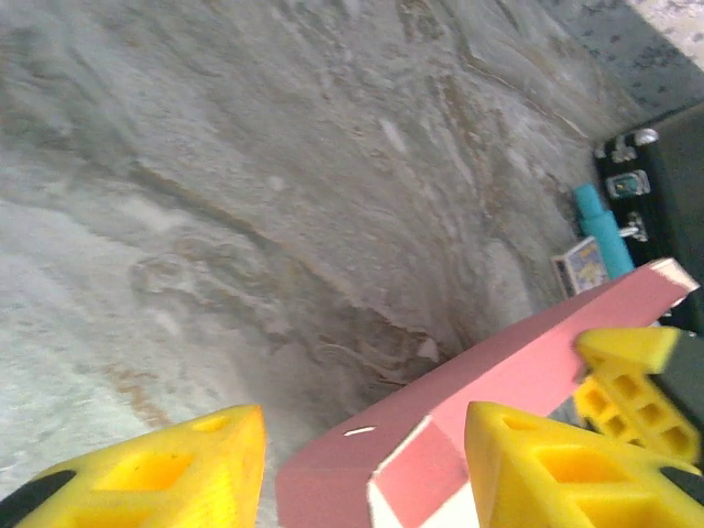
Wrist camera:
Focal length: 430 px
**For this image, determine the depth of pixel (273, 460). Report lengths in centimeters.**
About 28.0 cm.

**For this image, determine the depth of pixel (62, 410). Report lengths in centimeters.**
About 22.6 cm.

**For this image, determine the depth of pixel (84, 473). Report lengths in centimeters.**
About 6.3 cm.

**For this image, determine the depth of pixel (526, 151). Report lengths in centimeters.**
About 44.4 cm.

**For this image, determine the depth of pixel (675, 75). Report lengths in centimeters.**
About 55.5 cm.

**For this image, determine the depth of pixel (447, 449). Report lengths in centimeters.**
About 15.5 cm.

**I'm checking: pixel (219, 501) further than 10 cm from the camera? Write 1 for yes and 0 for no.**
0

**Distance between pixel (526, 151) and pixel (84, 473) please
Report lengths in centimeters.**
About 46.2 cm.

